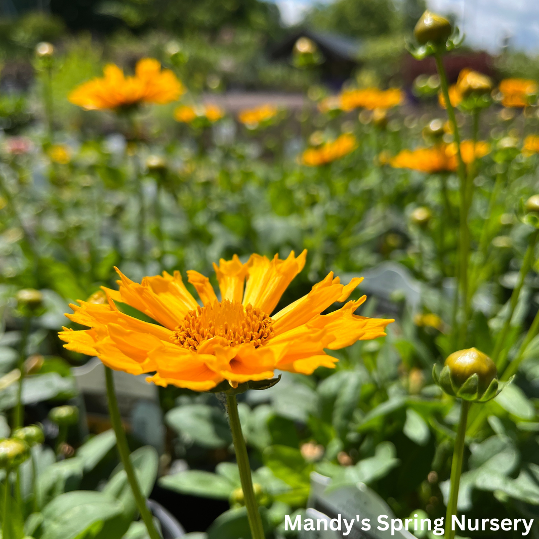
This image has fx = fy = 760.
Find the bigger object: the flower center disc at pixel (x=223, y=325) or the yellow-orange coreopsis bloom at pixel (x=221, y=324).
The yellow-orange coreopsis bloom

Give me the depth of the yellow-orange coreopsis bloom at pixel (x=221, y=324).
Approximately 5.7 inches

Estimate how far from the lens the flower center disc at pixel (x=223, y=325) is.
Approximately 5.7 inches

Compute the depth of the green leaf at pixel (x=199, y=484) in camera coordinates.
Approximately 7.5 inches

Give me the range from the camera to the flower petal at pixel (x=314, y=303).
Approximately 5.5 inches

